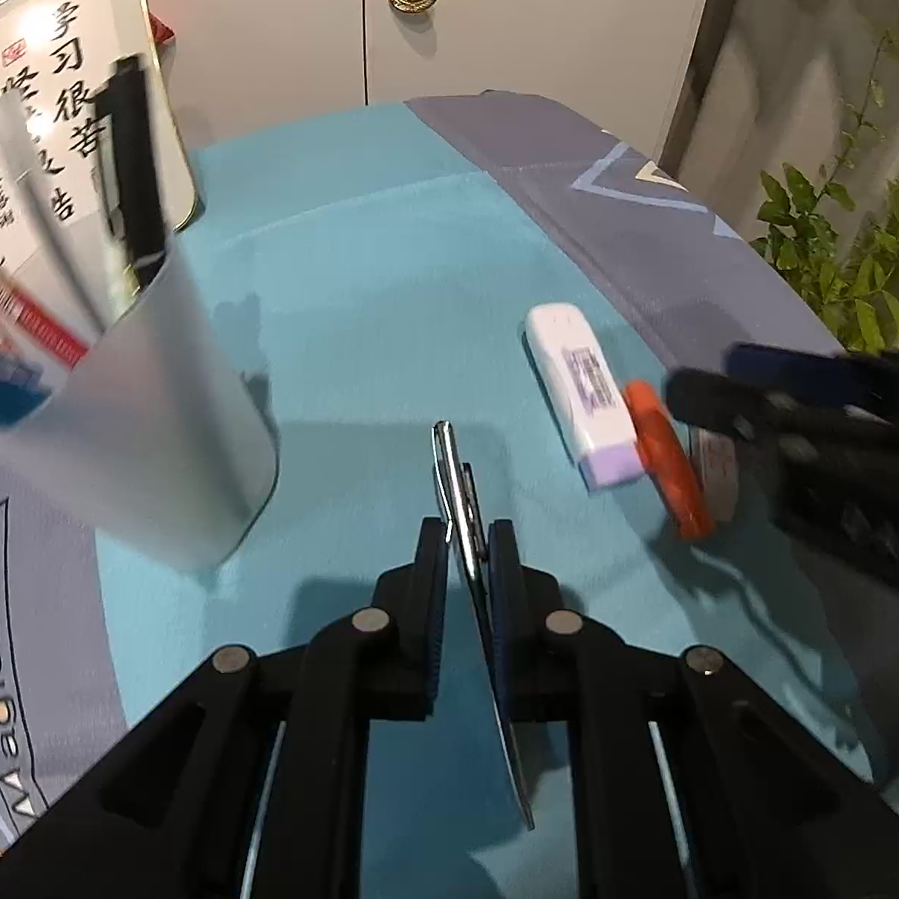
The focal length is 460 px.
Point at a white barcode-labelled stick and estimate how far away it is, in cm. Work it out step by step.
Position in the image: (582, 386)
Edge pixels: (551, 407), (616, 381)
Size in the image = √((616 - 551)² + (407 - 381)²) = 70 px
True size ≈ 2.6 cm
Distance = focal length · true size / size in the image = 460 · 2.6 / 70 = 17.1 cm
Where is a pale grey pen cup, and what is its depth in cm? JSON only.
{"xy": [172, 409], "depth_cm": 8.6}
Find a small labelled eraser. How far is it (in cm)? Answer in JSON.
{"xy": [715, 469], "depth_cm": 15.2}
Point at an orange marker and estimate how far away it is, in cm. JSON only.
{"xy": [667, 469], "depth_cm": 15.3}
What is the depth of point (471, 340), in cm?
19.0
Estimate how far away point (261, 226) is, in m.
0.229
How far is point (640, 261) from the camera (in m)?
0.233
